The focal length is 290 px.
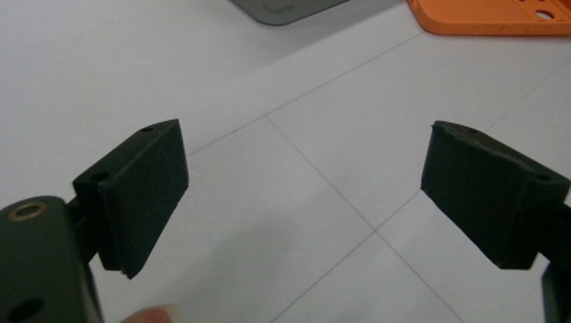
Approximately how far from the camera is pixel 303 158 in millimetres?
167

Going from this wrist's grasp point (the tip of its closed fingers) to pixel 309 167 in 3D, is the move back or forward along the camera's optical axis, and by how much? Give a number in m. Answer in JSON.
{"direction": "forward", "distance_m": 0.056}

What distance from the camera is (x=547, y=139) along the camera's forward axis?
0.190 meters

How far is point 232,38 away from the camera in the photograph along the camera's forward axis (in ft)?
0.732

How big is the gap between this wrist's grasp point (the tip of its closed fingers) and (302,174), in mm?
55

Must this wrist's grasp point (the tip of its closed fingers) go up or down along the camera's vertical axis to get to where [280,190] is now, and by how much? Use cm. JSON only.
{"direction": "down", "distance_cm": 2.0}

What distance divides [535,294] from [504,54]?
194 millimetres

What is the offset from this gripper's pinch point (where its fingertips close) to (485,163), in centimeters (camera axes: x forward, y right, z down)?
(-3.4, 4.6, 0.5)

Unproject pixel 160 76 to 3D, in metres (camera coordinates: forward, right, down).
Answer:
(0.195, -0.083, -0.057)

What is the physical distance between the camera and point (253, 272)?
130 millimetres

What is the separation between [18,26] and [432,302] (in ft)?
1.045

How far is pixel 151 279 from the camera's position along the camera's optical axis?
125 millimetres

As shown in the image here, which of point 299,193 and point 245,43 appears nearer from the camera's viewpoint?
point 299,193

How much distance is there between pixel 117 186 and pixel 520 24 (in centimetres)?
32.2

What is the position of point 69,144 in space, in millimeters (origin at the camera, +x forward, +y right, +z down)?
(160, -119, -9)

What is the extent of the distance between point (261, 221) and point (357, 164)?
0.064 m

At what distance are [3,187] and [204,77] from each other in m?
0.122

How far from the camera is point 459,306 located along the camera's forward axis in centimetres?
13.0

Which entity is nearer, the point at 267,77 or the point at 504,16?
the point at 267,77

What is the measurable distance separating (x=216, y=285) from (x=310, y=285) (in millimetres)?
41

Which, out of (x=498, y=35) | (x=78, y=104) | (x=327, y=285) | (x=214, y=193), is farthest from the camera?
(x=498, y=35)

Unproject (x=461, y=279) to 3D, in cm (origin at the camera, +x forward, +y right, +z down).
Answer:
(13.6, 8.3, 5.5)

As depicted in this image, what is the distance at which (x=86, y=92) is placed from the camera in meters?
0.182

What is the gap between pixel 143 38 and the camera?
21.5cm

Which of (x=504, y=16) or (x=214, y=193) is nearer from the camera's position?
(x=214, y=193)

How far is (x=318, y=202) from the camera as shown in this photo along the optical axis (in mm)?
152

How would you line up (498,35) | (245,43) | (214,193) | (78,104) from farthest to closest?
(498,35) → (245,43) → (78,104) → (214,193)
